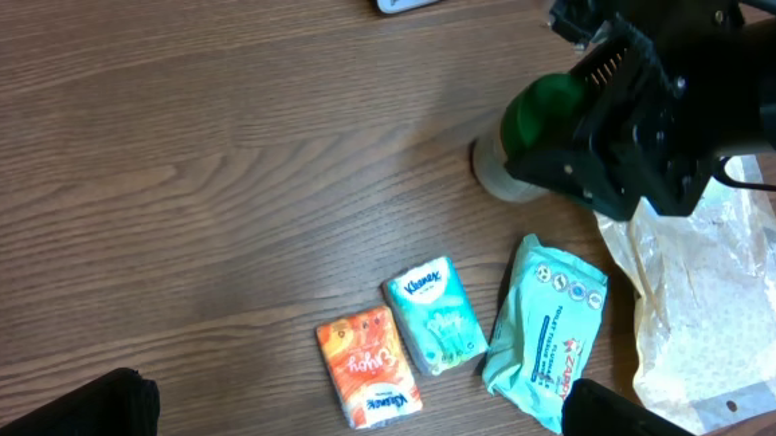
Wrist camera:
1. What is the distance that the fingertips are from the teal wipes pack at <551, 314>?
10.3 inches
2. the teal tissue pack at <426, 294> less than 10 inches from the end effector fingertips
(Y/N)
Y
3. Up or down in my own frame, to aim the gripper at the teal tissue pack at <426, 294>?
down
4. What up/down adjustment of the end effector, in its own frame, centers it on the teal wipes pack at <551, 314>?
down: 4.5 inches
